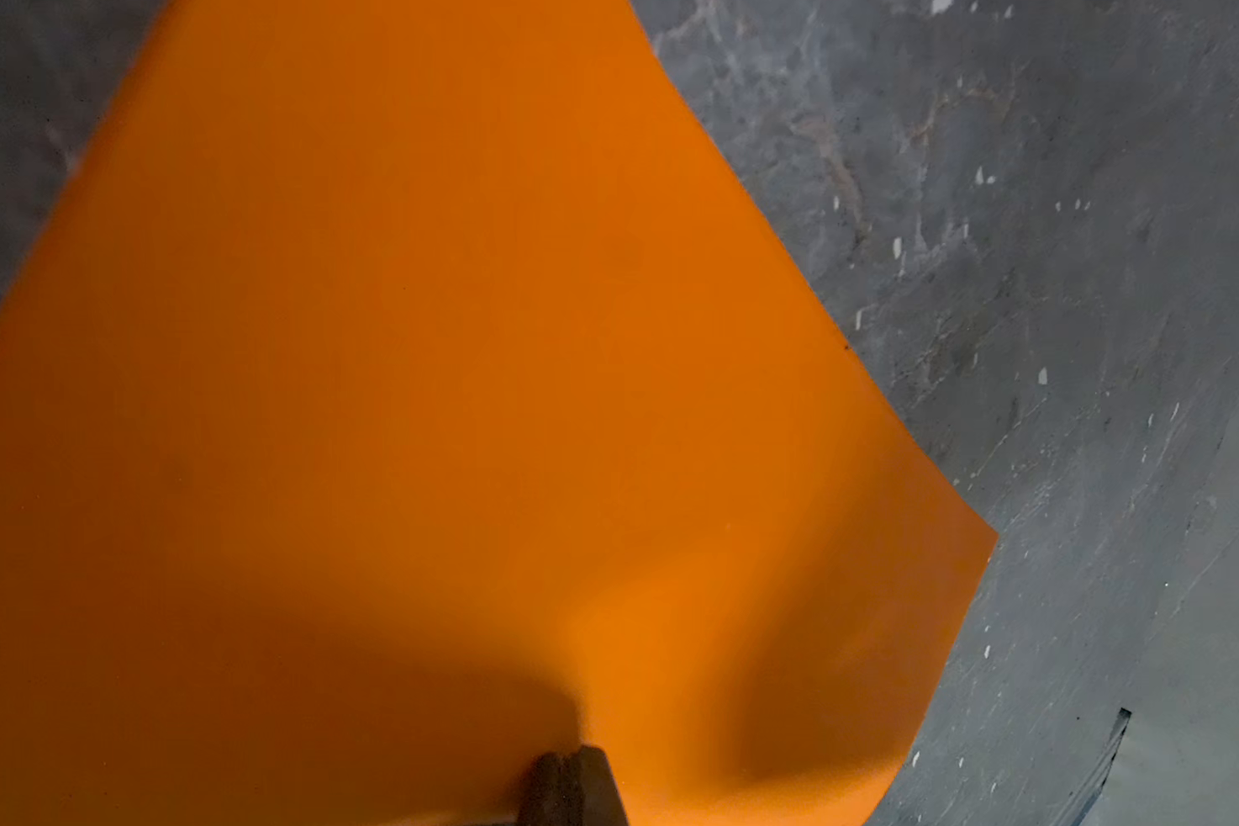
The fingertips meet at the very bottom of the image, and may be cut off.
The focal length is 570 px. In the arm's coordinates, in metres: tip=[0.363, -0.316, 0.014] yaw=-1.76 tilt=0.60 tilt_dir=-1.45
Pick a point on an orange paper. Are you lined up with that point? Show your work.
Orange paper: pixel (422, 465)
Where the gripper would land, going straight down: (556, 781)
Offset right in the picture ≈ -0.020 m
Offset up in the picture ≈ 0.056 m
Picture right, in the arm's axes = (cos(yaw), sin(yaw)) = (cos(-1.76), sin(-1.76)) = (-0.188, -0.982)
Picture up, in the arm's axes = (-sin(yaw), cos(yaw)) = (0.982, -0.188)
Move = offset right · picture right + offset up · picture up = -0.020 · (-0.188, -0.982) + 0.056 · (0.982, -0.188) = (0.059, 0.009) m
New position = tip + move = (0.363, -0.316) + (0.059, 0.009) = (0.422, -0.307) m
Length of the move = √(0.059² + 0.009²) = 0.060 m
Lined up (within 0.02 m)? 0.060 ≥ 0.02, so no
